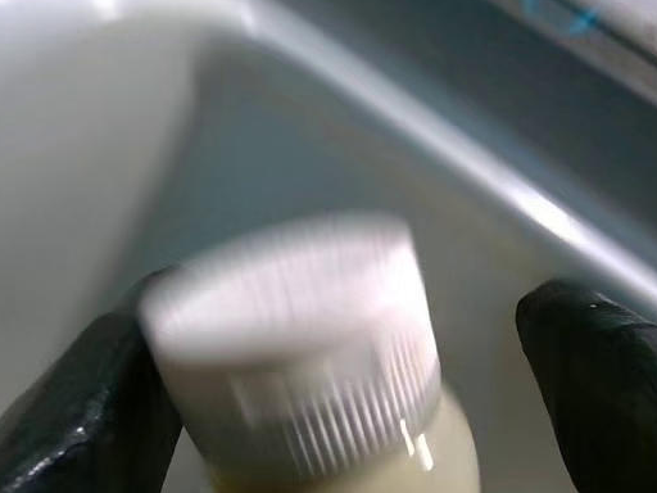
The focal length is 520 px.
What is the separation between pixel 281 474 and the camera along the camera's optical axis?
0.065 metres

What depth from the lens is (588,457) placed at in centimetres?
7.4

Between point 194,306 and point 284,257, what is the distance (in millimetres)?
15

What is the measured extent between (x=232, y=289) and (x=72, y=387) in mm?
24

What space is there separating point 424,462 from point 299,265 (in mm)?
33

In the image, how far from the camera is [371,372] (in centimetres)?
6.4

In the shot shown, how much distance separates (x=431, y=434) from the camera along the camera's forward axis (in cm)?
7.2

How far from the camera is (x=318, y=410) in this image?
0.203 feet

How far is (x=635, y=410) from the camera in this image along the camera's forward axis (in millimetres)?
64

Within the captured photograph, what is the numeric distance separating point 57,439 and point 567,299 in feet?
0.251

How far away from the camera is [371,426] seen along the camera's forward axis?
0.210 ft

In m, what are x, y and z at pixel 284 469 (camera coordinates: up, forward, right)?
(-0.028, 0.064, -0.006)

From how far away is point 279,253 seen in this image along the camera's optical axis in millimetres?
86

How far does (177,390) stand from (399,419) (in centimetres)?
3.0

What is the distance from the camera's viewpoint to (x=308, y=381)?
62mm

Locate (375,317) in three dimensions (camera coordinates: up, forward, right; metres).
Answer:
(-0.009, 0.065, 0.006)

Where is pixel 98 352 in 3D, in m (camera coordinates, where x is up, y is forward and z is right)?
(-0.014, 0.066, -0.030)
